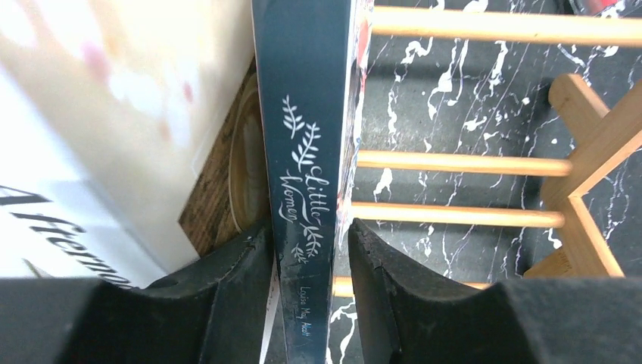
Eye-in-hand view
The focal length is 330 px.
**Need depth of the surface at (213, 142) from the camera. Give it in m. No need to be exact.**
About 0.10 metres.

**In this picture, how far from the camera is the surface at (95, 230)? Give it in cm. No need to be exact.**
Somewhere near 9 centimetres.

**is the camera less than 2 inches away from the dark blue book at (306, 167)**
nope

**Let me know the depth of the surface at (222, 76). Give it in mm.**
Estimated at 91 millimetres.

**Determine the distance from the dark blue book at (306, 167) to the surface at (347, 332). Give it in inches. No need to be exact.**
roughly 11 inches

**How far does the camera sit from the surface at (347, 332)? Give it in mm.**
340 millimetres or so.

